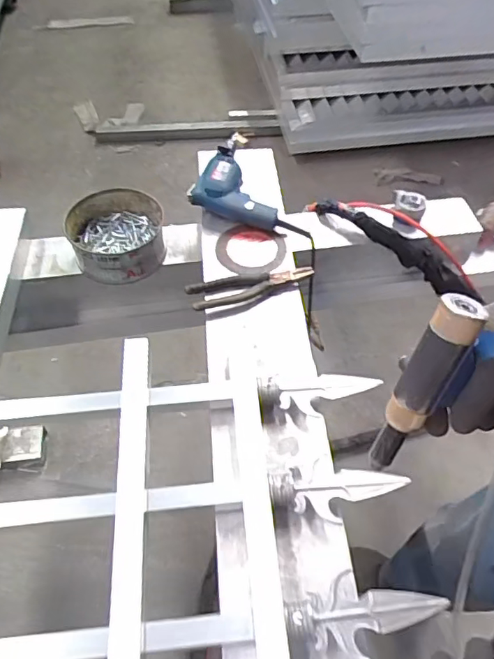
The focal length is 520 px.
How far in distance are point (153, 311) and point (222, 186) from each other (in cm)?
27.2

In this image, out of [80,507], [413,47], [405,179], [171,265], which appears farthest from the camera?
[405,179]

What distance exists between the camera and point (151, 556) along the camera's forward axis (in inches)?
48.89

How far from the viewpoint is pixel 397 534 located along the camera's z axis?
3.875 ft

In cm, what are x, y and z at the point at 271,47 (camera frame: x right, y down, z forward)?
(10.3, -117.7, 217.9)

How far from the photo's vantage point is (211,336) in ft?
2.578

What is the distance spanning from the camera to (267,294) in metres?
0.819

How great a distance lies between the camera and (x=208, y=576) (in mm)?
1173

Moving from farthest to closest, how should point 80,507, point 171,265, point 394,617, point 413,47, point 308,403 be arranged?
point 413,47, point 171,265, point 308,403, point 80,507, point 394,617

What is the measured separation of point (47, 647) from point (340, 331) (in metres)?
1.173

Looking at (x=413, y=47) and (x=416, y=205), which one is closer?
(x=416, y=205)

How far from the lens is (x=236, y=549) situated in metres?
0.591

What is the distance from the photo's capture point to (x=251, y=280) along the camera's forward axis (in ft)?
2.703

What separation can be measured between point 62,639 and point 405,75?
2.272 m

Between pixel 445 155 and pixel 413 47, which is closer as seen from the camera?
pixel 413 47

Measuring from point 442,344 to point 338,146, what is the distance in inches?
75.58

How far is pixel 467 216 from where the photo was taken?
3.254 ft

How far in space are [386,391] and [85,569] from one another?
0.889m

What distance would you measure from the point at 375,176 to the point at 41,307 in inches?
59.68

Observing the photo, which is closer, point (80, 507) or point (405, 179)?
point (80, 507)

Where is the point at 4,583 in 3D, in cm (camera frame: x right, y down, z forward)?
(-55.0, 57.6, 118.5)

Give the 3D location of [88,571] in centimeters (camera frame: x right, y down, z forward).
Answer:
(-37.6, 57.3, 123.8)

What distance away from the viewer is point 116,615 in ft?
1.704
